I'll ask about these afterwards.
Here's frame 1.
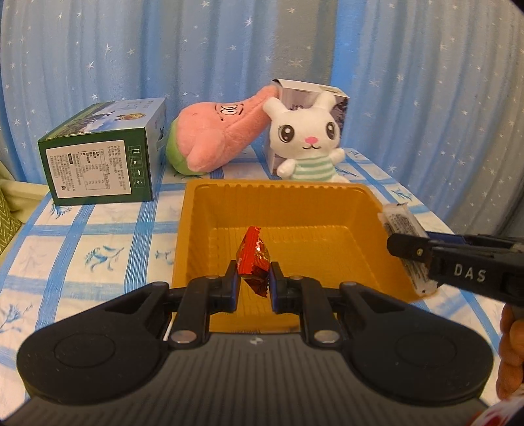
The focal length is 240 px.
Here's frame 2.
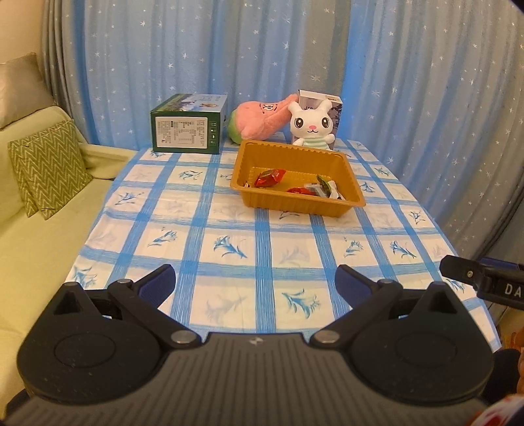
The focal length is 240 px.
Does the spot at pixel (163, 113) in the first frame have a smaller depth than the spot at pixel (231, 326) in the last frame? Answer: nope
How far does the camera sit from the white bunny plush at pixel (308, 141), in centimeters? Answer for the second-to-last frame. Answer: 37.3 cm
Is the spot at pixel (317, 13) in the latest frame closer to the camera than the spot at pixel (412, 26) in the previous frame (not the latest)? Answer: nope
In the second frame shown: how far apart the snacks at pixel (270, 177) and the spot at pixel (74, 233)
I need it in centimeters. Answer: 85.3 cm
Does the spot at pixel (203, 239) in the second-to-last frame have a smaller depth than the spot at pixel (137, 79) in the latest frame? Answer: yep
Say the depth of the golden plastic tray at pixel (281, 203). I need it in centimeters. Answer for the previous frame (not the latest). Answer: 34.1 cm
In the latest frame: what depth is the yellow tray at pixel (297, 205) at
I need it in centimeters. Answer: 48.9 cm
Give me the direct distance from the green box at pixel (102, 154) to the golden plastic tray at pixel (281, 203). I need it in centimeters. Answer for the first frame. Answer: 28.3 cm
